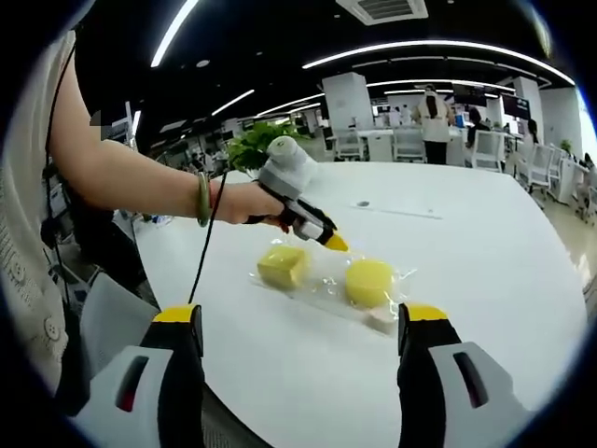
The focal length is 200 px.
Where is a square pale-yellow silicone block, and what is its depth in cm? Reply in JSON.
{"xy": [282, 266], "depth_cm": 34.6}
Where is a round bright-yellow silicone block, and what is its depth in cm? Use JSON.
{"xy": [370, 282], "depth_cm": 27.1}
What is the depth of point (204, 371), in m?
0.206
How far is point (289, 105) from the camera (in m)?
4.977
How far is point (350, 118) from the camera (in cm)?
452.4
